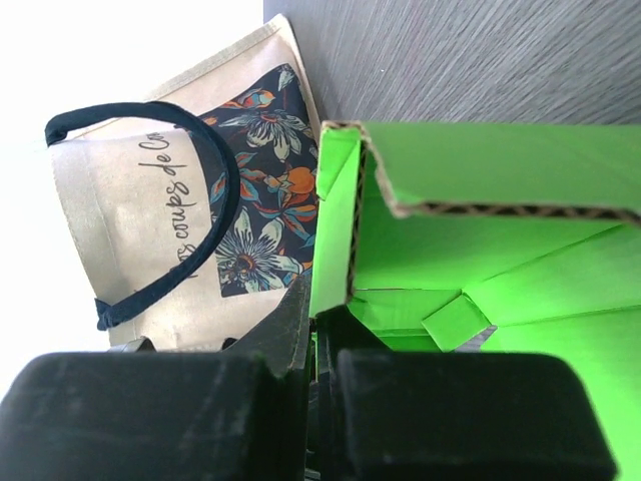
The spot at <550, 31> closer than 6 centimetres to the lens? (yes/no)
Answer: no
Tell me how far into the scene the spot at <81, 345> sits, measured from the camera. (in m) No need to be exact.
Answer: 0.72
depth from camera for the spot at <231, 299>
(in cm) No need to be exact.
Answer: 37
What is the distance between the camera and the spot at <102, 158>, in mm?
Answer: 300
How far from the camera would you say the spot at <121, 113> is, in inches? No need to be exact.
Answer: 13
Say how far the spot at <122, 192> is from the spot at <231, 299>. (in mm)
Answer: 133
